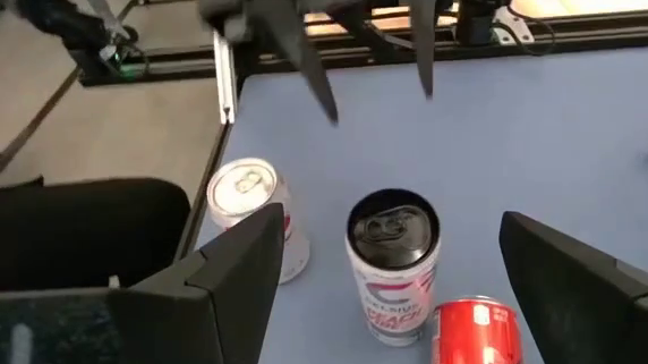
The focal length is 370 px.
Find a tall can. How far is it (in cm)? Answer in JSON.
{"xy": [393, 230], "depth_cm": 22.4}
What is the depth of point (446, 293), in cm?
34.8
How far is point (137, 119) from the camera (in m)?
1.793
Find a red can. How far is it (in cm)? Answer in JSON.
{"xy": [477, 339], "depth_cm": 26.3}
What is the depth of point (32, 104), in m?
1.873
